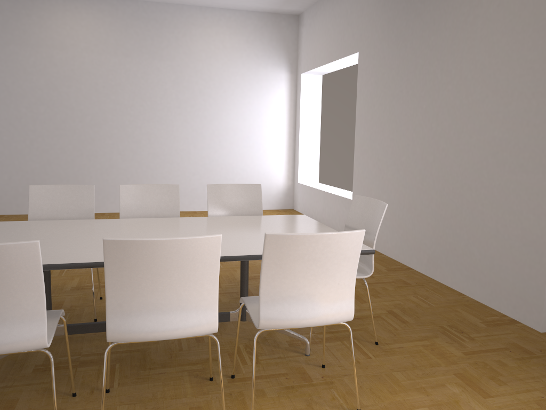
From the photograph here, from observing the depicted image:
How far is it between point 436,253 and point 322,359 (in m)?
2.14

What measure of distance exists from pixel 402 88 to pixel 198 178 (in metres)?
4.30

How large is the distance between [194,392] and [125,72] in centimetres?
646

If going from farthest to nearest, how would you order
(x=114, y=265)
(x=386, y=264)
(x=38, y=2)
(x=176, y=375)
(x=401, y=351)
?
(x=38, y=2), (x=386, y=264), (x=401, y=351), (x=176, y=375), (x=114, y=265)

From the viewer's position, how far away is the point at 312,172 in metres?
8.65

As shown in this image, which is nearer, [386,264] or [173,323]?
[173,323]

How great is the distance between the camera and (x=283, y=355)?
2922mm

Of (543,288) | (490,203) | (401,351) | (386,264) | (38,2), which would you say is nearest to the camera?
(401,351)

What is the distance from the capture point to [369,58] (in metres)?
5.86

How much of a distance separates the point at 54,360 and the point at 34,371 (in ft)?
0.48

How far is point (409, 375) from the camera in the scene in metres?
2.71

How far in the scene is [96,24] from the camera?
299 inches

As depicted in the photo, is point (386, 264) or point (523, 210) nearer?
point (523, 210)

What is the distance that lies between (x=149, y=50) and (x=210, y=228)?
18.5 ft

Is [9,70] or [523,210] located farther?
[9,70]

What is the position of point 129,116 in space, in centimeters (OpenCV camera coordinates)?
(-240, -131, 791)

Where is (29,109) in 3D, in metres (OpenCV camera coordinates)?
(-3.87, -1.36, 7.49)

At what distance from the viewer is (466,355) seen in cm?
297

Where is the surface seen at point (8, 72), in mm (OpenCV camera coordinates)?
(-4118, -1907, 7353)

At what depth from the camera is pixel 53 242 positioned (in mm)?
2661

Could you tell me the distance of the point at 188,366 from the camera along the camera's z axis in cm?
275

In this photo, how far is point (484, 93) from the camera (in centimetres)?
389

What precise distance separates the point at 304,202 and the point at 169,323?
6.35 meters
